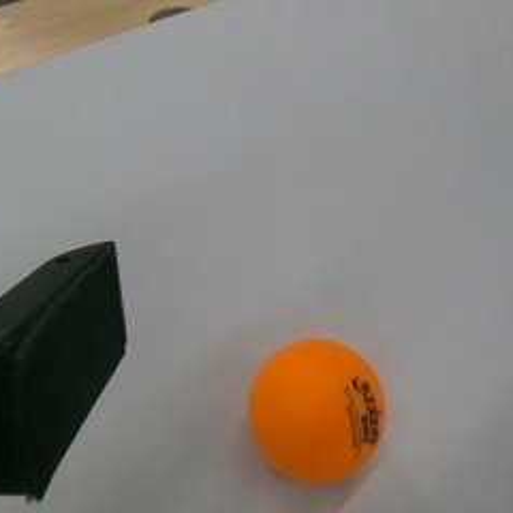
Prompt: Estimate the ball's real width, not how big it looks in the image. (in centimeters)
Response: Around 3.8 centimetres.

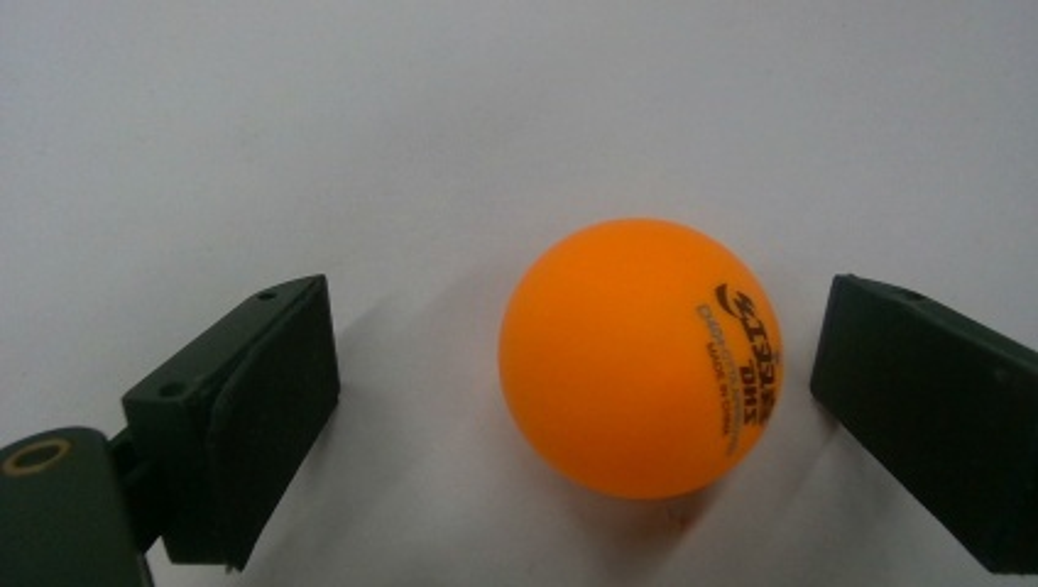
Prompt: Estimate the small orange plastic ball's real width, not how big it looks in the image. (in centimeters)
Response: Around 3.6 centimetres.

